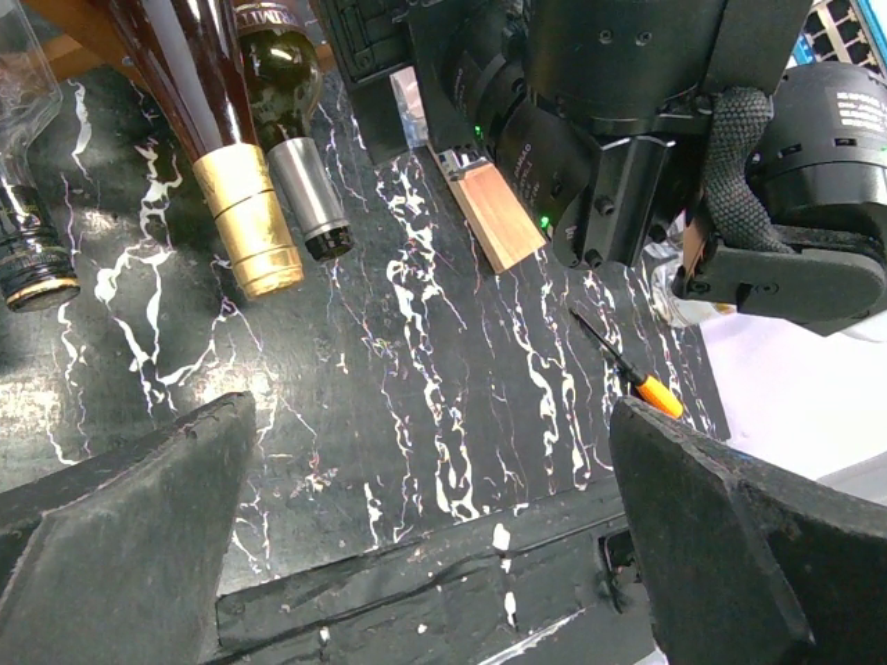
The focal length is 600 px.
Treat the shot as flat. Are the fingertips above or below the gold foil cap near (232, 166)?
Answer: Below
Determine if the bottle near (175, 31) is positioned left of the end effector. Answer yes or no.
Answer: Yes
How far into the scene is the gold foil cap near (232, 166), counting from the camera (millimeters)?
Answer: 252
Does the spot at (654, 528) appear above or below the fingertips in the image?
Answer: Below
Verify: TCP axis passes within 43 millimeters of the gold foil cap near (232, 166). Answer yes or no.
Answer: No
